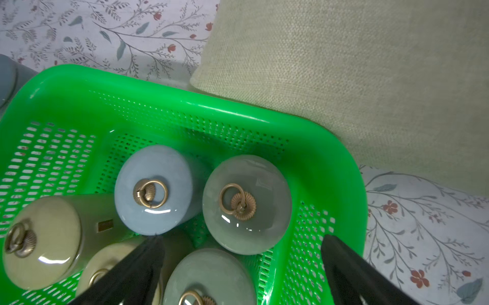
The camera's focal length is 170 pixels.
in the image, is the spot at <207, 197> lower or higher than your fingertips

higher

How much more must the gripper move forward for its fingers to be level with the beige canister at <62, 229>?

0.052 m

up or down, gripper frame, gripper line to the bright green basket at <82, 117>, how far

0.017 m up

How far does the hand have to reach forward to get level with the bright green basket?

0.174 m

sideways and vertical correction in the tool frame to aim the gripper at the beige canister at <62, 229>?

0.176 m left, then 0.051 m down

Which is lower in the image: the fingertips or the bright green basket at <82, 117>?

the fingertips

